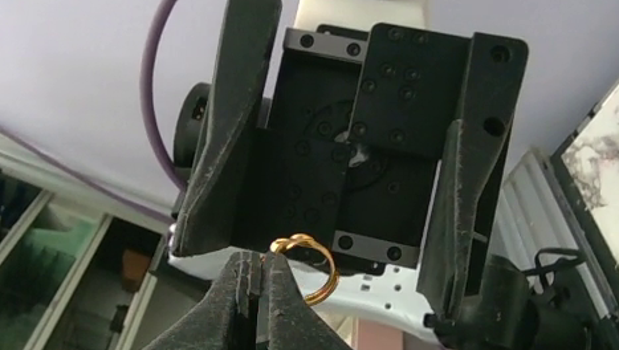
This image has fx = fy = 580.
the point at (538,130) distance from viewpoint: 733 mm
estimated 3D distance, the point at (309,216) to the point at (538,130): 590 mm
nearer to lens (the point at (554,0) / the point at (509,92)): The point at (509,92)
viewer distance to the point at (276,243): 201 mm
